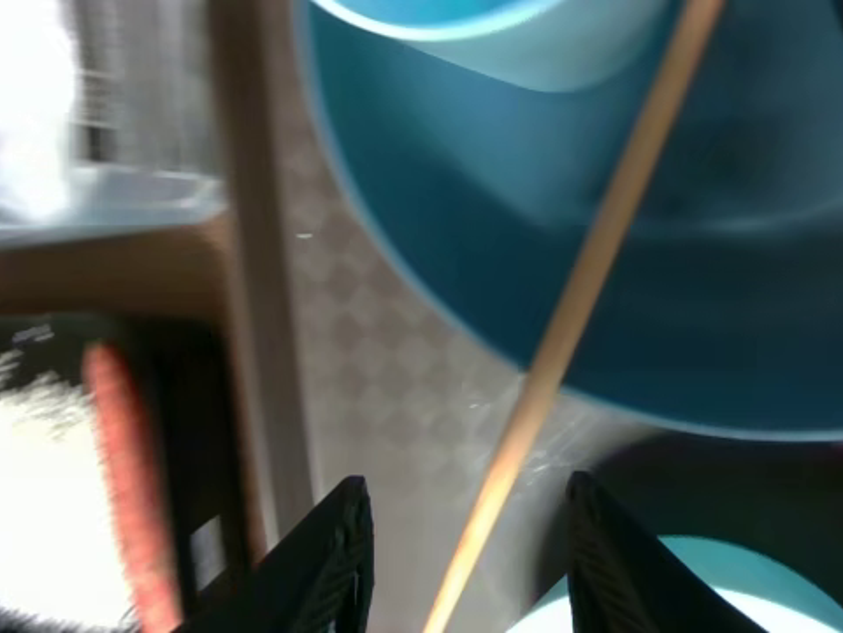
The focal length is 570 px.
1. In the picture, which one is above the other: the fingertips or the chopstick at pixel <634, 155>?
the chopstick at pixel <634, 155>
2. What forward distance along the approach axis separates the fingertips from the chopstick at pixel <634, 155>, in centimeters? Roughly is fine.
about 5 cm
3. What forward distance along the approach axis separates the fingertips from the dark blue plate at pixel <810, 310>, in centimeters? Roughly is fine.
about 6 cm
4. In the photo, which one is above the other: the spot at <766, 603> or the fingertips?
the fingertips
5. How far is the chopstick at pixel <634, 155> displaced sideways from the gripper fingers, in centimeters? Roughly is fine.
right 4 cm
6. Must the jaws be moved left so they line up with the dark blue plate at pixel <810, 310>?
no
